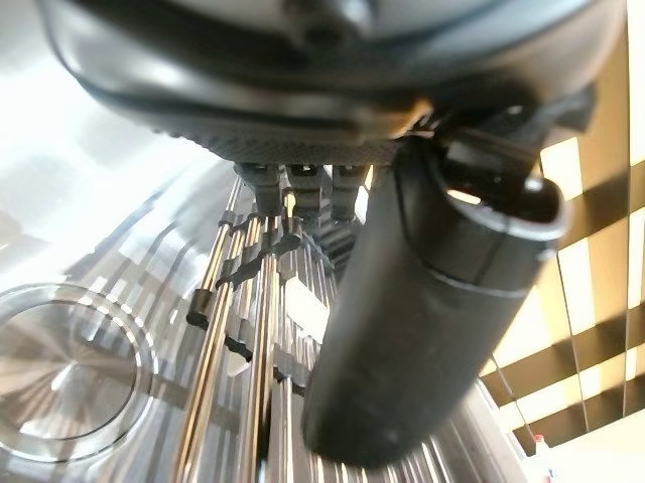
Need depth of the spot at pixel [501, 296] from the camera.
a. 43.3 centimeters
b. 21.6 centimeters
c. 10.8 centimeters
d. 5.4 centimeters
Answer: d.
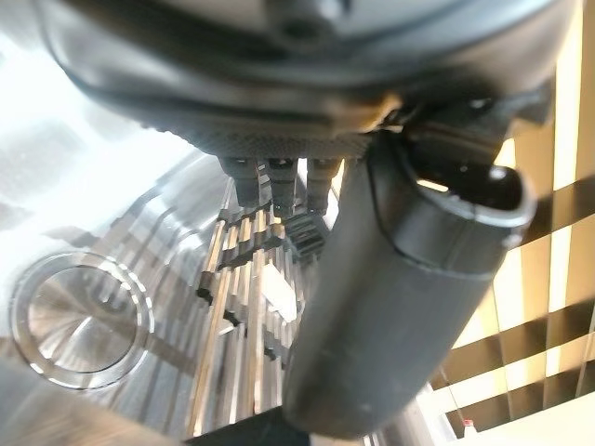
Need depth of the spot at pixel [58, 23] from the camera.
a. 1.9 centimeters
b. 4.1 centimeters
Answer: b.
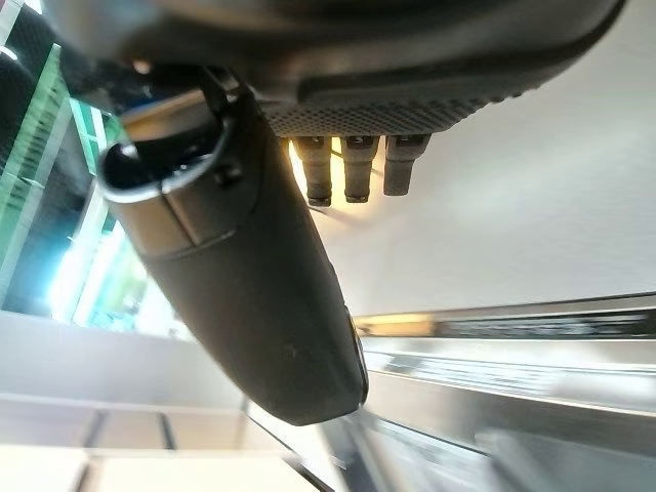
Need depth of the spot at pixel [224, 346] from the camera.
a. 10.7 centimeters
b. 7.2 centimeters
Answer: b.
